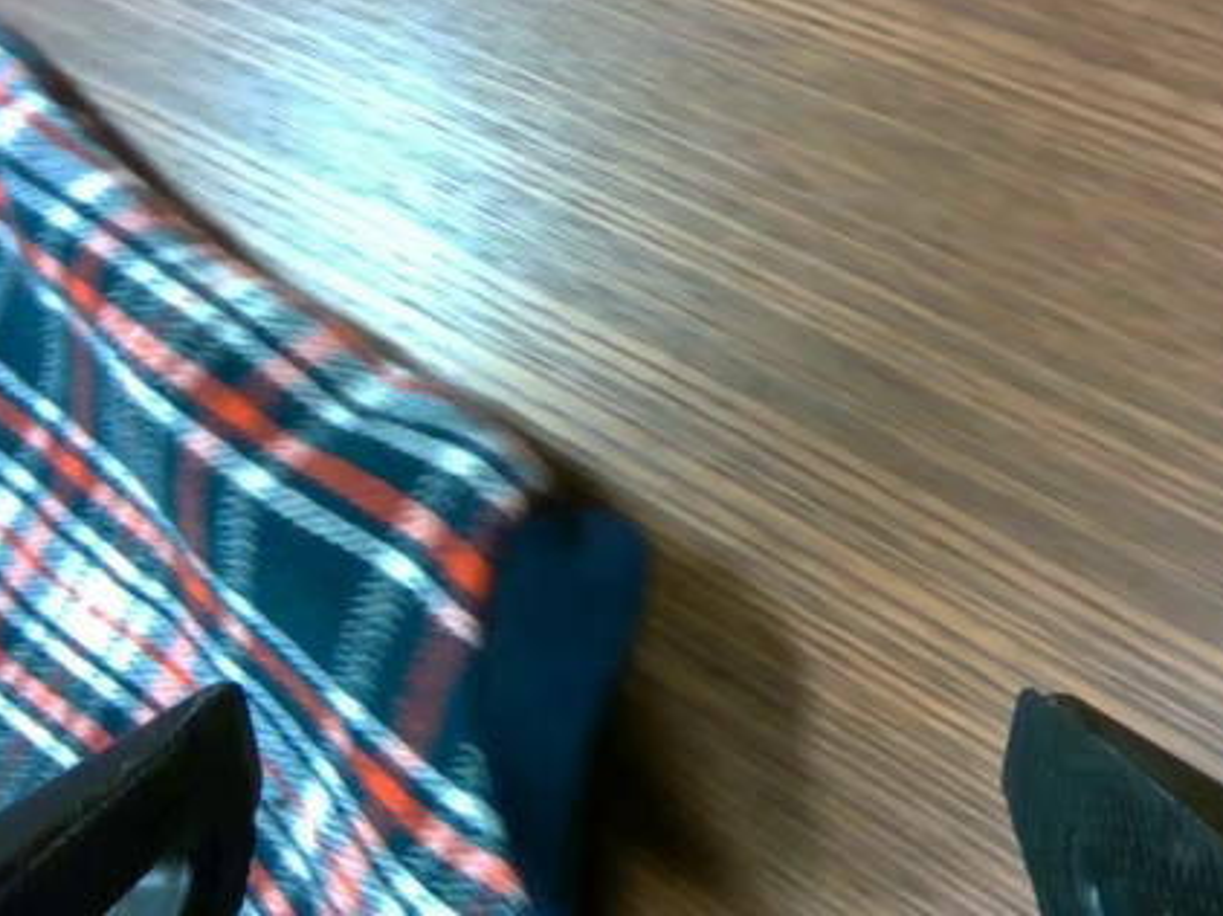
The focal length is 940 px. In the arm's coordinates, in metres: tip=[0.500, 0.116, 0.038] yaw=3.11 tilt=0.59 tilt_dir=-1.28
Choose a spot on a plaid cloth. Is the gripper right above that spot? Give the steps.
Plaid cloth: pixel (105, 491)
Spot straight below the gripper: (722, 663)
Offset right in the picture ≈ -0.110 m
Offset up in the picture ≈ 0.027 m
Picture right, in the arm's axes = (cos(yaw), sin(yaw)) = (cos(3.11), sin(3.11)) = (-1.000, 0.032)
Picture up, in the arm's axes = (-sin(yaw), cos(yaw)) = (-0.032, -1.000)
Move = offset right · picture right + offset up · picture up = -0.110 · (-1.000, 0.032) + 0.027 · (-0.032, -1.000) = (0.109, -0.031) m
Target = tip + move = (0.500, 0.116) + (0.109, -0.031) = (0.609, 0.085) m
Length of the move = √(0.109² + (-0.031)²) = 0.113 m
Lined up (within 0.02 m)? 0.113 ≥ 0.02, so no
